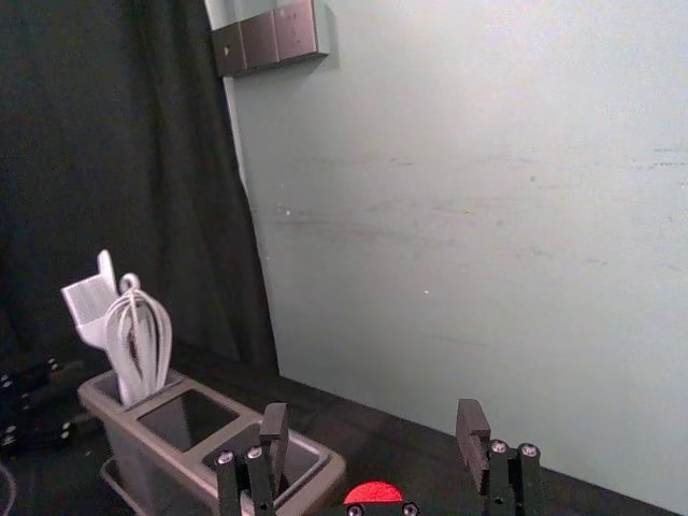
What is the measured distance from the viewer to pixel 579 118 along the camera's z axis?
569mm

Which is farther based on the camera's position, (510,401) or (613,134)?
(510,401)

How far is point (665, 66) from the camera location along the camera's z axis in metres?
0.50

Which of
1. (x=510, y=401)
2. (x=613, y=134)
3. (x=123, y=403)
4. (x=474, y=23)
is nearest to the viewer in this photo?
(x=123, y=403)

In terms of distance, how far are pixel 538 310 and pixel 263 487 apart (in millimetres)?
653

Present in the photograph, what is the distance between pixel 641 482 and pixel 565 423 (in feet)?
0.43

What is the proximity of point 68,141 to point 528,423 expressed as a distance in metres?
0.97

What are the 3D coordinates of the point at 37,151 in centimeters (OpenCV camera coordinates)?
(-53.2, -18.8, 72.8)

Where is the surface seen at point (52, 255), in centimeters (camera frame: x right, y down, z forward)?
(-53.9, -0.7, 77.6)

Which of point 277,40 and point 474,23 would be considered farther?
point 277,40

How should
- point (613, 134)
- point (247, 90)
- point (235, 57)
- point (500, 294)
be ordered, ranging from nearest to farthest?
point (613, 134), point (500, 294), point (235, 57), point (247, 90)

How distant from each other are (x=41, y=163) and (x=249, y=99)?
0.41 meters

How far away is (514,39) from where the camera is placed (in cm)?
58.4

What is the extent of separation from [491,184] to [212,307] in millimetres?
690

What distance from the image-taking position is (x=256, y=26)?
0.77m

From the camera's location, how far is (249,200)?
0.99 meters

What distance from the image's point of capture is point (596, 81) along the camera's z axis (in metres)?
0.55

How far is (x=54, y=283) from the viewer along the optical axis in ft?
2.59

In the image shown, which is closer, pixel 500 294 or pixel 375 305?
pixel 500 294

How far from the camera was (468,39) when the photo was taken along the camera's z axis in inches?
24.35

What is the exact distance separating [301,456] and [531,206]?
533 millimetres

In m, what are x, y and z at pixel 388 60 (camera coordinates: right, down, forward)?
(0.075, -0.328, 0.696)

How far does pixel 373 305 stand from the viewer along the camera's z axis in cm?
86.9
